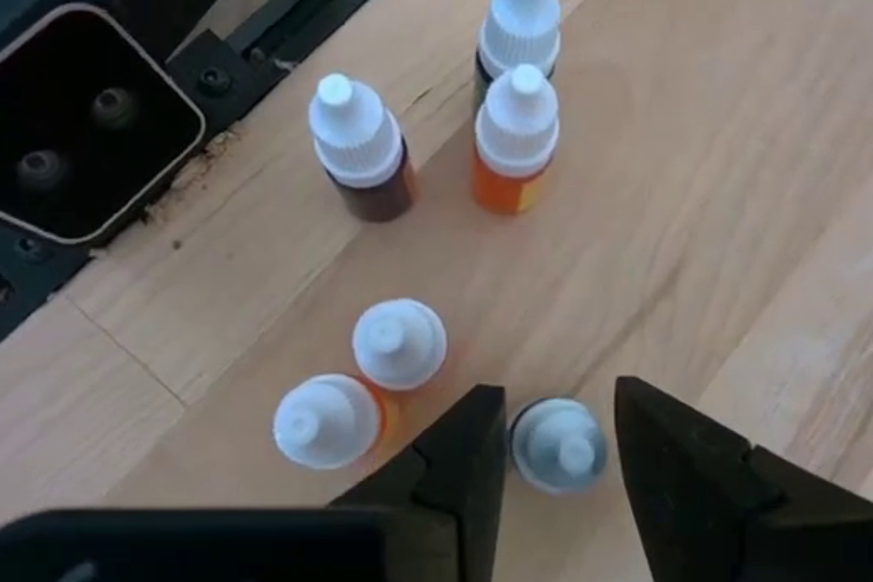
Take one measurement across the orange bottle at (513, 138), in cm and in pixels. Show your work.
True size: about 1.7 cm
Edges: (474, 137), (556, 141)
Size in pixels = sqrt((556 - 474)^2 + (141 - 137)^2) = 82 px
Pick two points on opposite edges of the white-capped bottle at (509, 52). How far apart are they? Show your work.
True size: about 1.7 cm
Edges: (478, 51), (557, 55)
Size in pixels = sqrt((557 - 478)^2 + (55 - 51)^2) = 79 px
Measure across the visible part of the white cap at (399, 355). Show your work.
True size: about 1.7 cm
Edges: (399, 300), (399, 389)
Size in pixels = 389 - 300 = 89 px
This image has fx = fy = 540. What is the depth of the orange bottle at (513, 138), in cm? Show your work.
Distance from the camera = focal length * true size / size in pixels = 540 * 1.7 / 82 = 11.2 cm
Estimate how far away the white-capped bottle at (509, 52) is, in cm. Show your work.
Distance from the camera = focal length * true size / size in pixels = 540 * 1.7 / 79 = 11.6 cm
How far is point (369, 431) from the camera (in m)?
0.102
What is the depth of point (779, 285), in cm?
14.4
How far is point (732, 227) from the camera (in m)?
0.146
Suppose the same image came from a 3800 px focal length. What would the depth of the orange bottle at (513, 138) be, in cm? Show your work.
Distance from the camera = focal length * true size / size in pixels = 3800 * 1.7 / 82 = 78.8 cm
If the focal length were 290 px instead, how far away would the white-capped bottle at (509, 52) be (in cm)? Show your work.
Distance from the camera = focal length * true size / size in pixels = 290 * 1.7 / 79 = 6.2 cm
